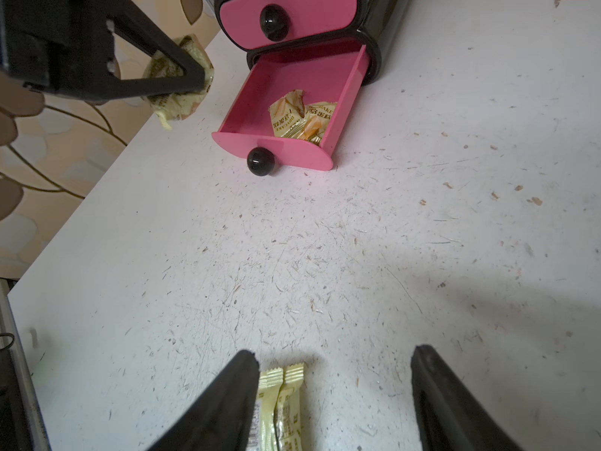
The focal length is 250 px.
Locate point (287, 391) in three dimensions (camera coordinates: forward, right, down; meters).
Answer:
(0.174, -0.008, 0.104)

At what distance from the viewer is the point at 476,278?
0.17 meters

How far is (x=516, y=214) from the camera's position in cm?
16.8

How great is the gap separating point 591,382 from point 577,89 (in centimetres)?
20.9

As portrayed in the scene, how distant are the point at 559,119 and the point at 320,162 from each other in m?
0.21

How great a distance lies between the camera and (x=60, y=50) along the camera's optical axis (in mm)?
163

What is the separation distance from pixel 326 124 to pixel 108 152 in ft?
1.90

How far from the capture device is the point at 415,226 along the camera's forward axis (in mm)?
201

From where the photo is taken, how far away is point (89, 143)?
591mm

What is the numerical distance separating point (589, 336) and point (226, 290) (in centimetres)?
27.9

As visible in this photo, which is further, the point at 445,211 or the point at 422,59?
the point at 422,59

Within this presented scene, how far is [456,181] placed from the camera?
0.656 feet

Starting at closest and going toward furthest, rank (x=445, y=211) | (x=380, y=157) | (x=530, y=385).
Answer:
(x=530, y=385), (x=445, y=211), (x=380, y=157)

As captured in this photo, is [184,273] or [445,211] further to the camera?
[184,273]

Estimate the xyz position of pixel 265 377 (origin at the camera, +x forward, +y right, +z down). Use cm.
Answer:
(19.0, -2.4, 10.3)

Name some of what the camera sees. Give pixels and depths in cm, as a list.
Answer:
- pale yellow cookie (183, 108): 22.5 cm

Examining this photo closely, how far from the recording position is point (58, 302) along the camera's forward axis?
41.6 centimetres

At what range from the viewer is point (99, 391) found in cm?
29.5
